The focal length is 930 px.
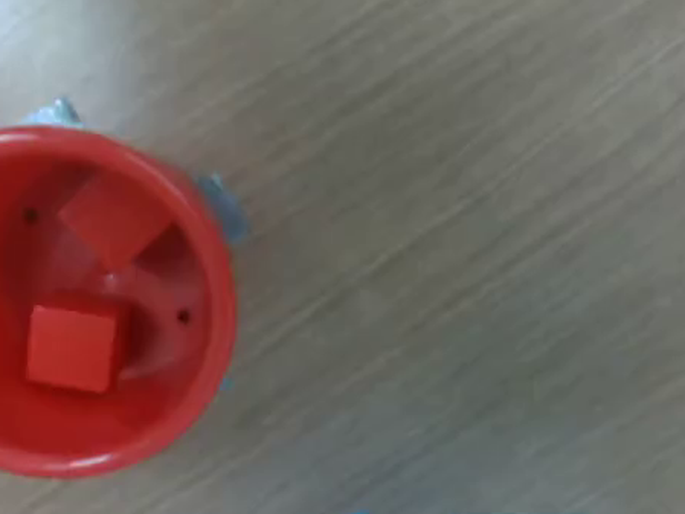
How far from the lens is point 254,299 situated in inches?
12.62

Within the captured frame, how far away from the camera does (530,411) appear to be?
33.0 centimetres

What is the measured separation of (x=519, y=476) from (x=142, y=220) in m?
0.16

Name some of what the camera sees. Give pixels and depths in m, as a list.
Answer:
- red cup (48, 301): 0.292 m

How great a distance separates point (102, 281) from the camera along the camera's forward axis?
0.31 meters

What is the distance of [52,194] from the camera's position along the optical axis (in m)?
0.30

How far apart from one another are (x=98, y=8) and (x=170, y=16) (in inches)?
0.89

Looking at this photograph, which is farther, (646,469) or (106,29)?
(646,469)

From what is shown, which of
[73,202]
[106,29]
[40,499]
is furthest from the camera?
[40,499]

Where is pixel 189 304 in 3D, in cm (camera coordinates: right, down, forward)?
(-5.1, 1.6, 31.3)

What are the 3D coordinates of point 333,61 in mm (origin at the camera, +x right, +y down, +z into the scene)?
(-3, -64, 308)

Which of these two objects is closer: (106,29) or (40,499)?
(106,29)

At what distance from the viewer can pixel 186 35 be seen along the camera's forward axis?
0.30m

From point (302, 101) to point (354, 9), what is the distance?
0.03 m

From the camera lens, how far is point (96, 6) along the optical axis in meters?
0.30

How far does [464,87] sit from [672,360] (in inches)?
4.75

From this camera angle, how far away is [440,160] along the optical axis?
31.4 cm

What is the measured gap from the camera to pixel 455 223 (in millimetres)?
318
